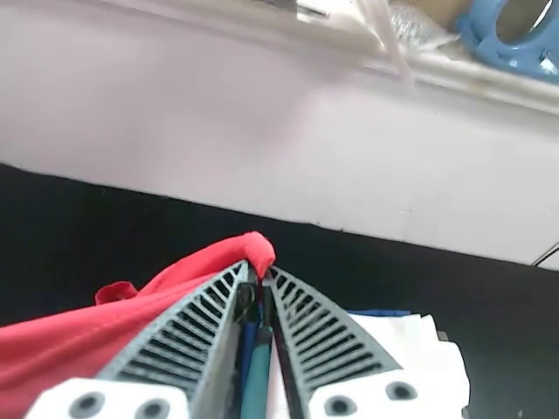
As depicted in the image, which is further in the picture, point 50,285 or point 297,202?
point 297,202

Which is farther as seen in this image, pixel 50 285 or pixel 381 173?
pixel 381 173

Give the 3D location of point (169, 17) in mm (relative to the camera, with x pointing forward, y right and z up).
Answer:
(403, -106, 187)

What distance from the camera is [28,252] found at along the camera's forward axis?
454mm

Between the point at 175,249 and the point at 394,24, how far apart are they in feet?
1.153

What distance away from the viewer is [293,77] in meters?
0.457

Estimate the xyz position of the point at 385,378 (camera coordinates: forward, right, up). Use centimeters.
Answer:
(7.8, 2.2, -3.4)

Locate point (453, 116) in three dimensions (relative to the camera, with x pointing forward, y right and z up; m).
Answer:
(0.472, 0.212, 0.103)

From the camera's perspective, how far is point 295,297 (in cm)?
11.2

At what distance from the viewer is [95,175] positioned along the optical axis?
21.50 inches

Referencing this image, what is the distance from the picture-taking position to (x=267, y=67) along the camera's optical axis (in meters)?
0.451

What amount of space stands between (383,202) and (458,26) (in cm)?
23.6

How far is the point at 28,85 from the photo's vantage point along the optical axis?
18.35 inches

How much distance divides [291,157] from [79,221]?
0.281 m

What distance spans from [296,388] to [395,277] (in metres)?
0.479

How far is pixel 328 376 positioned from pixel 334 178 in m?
0.471

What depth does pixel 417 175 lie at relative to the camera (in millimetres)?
532

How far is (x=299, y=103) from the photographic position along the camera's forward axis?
0.478 metres

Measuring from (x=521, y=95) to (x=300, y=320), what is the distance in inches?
17.45

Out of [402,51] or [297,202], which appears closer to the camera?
[402,51]

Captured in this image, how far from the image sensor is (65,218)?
49.8cm
